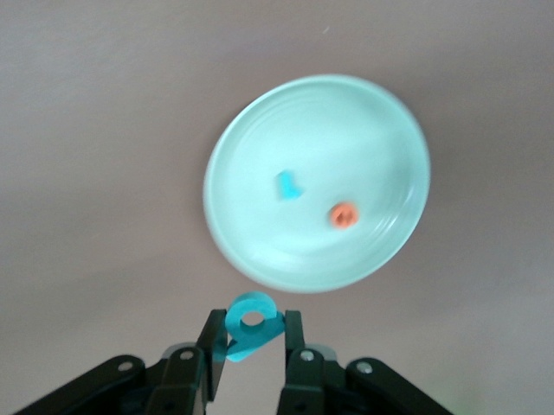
What's the z-distance of the blue plate at 324,142 from the camera? Measure in mm. Answer: 298 mm
In the real world, how wide is the blue plate at 324,142? Measure in mm. Answer: 203 mm
